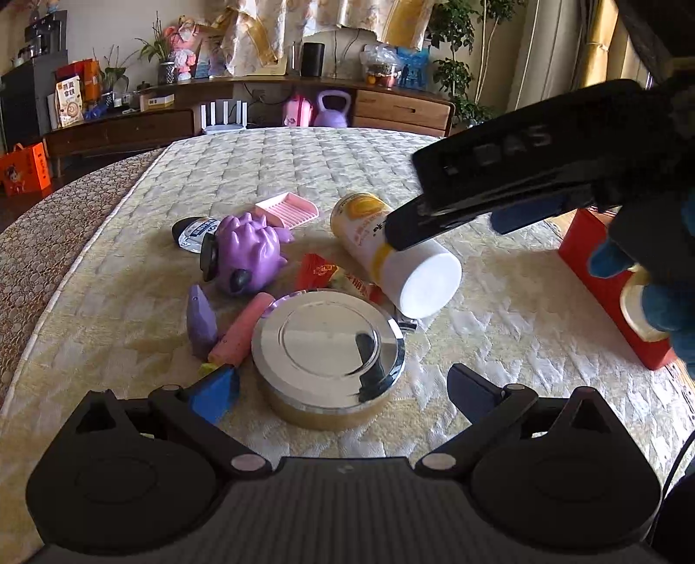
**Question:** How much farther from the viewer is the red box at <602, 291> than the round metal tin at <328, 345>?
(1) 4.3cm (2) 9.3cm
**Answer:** 2

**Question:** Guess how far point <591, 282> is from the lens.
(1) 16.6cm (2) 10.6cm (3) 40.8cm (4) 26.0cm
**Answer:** 4

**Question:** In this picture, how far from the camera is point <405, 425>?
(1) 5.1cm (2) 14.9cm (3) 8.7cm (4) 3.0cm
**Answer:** 2

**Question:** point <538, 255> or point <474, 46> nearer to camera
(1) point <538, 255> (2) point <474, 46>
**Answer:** 1

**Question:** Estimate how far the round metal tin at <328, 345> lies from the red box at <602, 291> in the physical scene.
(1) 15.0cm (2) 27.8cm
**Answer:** 2

